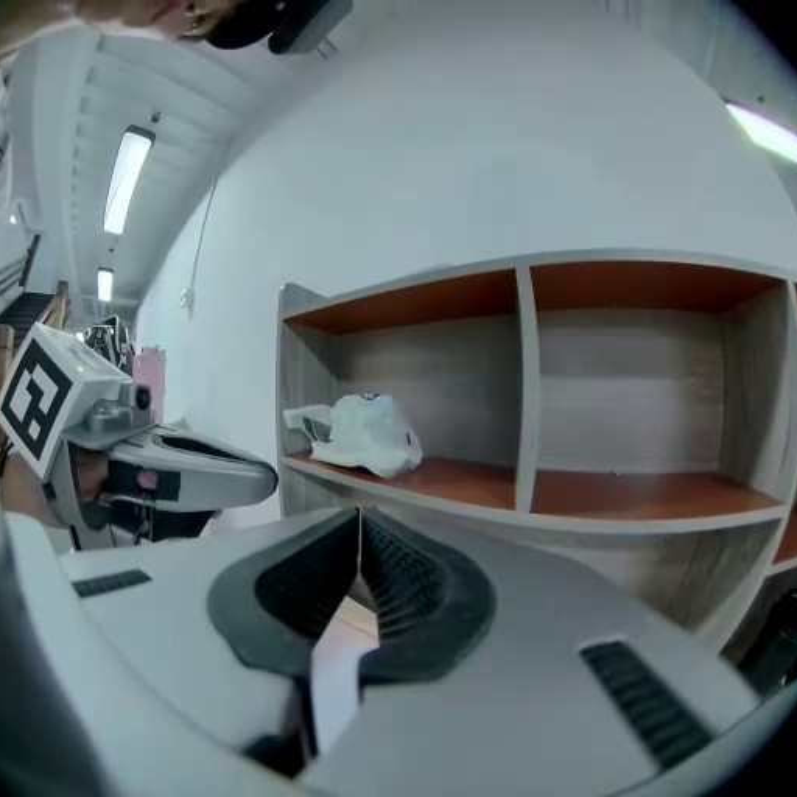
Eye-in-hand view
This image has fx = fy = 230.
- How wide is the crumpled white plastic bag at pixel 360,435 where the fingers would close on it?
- 80mm
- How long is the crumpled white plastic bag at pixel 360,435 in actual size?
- 135mm
